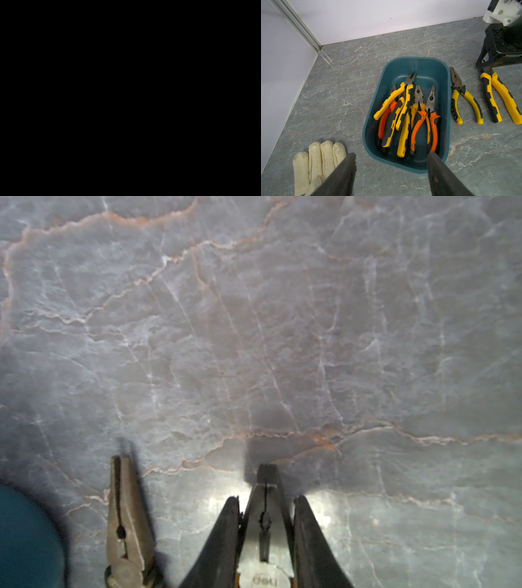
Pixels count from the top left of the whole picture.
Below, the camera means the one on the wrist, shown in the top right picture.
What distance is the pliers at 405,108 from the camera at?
25 cm.
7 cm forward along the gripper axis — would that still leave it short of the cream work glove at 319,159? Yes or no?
Yes.
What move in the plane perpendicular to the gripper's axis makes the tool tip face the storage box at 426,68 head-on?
Right 10 cm, up 1 cm.
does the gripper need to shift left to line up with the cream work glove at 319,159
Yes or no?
Yes.
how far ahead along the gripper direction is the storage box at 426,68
25 cm.
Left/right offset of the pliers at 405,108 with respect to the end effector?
Right 4 cm.
